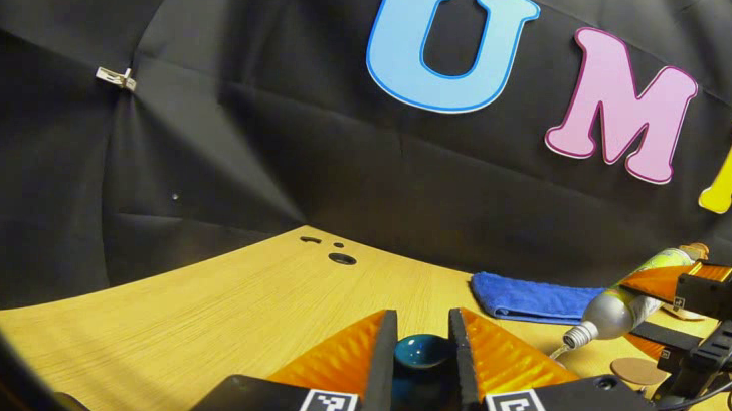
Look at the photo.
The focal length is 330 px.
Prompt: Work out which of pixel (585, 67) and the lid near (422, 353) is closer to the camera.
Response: The lid near (422, 353)

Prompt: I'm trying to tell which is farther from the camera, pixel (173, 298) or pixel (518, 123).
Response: Pixel (518, 123)

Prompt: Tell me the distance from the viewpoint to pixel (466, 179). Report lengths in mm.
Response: Around 617 millimetres

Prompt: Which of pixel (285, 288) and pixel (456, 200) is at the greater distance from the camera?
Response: Pixel (456, 200)

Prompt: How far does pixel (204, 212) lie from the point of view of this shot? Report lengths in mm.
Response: Around 669 millimetres

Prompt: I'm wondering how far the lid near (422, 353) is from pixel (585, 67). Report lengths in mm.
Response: Around 677 millimetres

